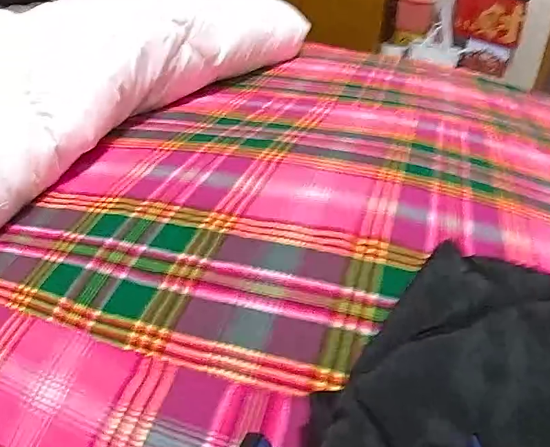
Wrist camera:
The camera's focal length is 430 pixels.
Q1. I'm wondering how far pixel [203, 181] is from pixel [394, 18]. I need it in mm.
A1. 2107 mm.

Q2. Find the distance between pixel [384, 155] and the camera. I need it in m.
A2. 0.502 m.

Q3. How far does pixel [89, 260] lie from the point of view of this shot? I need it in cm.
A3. 34.8 cm.

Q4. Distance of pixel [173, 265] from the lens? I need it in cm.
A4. 33.5 cm.

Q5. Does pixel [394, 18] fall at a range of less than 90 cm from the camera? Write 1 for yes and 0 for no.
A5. 0

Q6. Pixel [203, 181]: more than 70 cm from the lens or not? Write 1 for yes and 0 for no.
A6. 0

